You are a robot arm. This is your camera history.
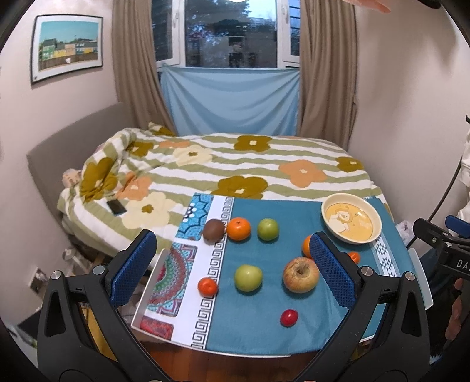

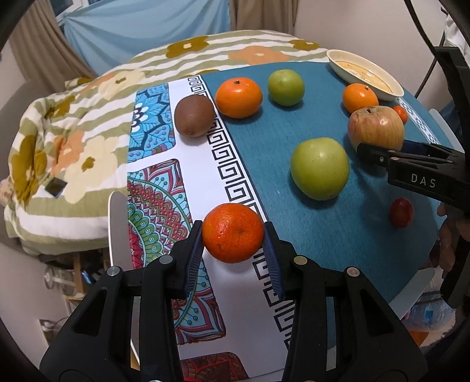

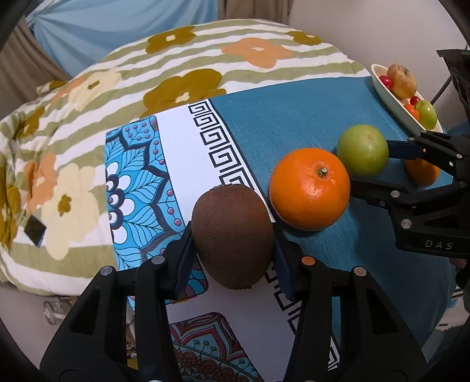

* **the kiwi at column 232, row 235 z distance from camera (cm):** 8.8
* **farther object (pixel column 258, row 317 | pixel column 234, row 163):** pixel column 234, row 163
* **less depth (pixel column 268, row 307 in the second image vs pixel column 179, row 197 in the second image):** pixel column 268, row 307 in the second image
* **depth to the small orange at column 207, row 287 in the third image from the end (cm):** 29.0
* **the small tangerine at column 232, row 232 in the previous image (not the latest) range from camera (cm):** 9.5
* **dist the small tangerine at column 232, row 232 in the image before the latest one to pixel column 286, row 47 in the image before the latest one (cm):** 106.8
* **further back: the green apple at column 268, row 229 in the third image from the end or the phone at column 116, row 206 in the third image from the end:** phone
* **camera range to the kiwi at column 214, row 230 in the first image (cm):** 40.6
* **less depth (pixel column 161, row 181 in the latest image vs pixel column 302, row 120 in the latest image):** pixel column 161, row 181 in the latest image
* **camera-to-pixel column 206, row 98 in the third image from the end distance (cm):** 156.5
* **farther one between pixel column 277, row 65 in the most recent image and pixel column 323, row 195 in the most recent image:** pixel column 277, row 65 in the most recent image
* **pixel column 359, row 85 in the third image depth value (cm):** 22.7
